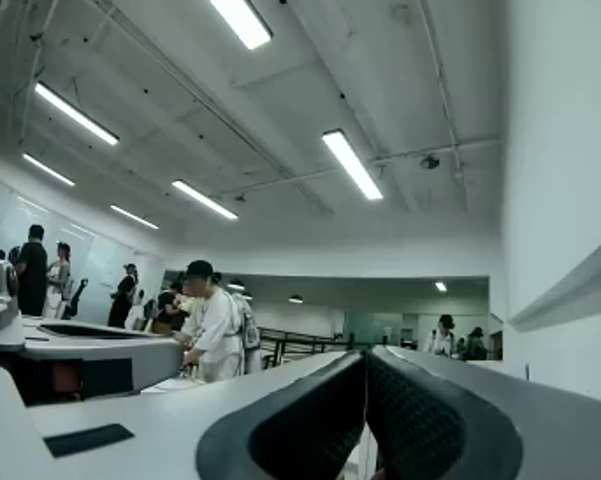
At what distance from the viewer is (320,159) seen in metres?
3.445

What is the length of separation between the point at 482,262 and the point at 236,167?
4056 mm

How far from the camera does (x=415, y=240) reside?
366.7cm

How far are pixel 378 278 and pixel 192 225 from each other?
5.443m

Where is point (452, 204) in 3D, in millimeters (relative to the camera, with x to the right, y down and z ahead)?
(2188, -499, 3407)

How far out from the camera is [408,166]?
9.325ft

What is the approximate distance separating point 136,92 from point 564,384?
5199 mm

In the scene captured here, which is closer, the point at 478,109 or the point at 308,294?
the point at 478,109

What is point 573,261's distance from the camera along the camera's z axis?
61.2cm

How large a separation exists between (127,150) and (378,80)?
487.2 cm

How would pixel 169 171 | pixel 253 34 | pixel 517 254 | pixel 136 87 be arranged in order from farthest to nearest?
pixel 169 171 → pixel 136 87 → pixel 517 254 → pixel 253 34

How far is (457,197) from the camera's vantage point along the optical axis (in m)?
3.183

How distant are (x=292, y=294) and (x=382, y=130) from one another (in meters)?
4.732

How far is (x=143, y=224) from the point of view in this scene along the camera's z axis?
23.151 ft

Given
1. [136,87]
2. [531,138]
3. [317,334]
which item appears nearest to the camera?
[531,138]

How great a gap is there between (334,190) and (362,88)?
6.667 ft

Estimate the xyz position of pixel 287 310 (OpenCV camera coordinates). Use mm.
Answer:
(-339, 1664, 6377)

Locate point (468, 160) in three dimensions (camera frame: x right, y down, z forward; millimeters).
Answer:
(1739, -836, 2342)

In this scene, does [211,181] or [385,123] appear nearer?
[385,123]

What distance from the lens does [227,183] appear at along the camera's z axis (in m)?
5.035

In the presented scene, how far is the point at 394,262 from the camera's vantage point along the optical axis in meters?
3.757

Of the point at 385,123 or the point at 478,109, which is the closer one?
the point at 478,109

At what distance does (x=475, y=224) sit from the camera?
125.10 inches
